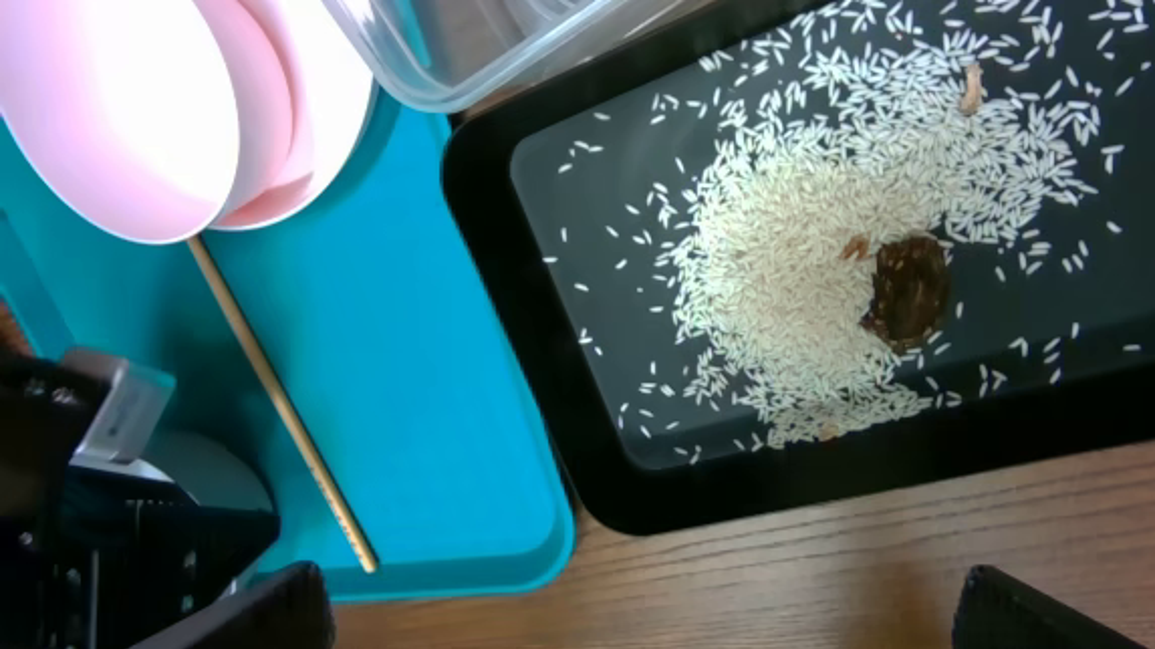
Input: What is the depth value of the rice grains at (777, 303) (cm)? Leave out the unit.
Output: 27.5
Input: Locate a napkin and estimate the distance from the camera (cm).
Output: not in this picture
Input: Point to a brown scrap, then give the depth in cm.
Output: (910, 289), 24.4 cm
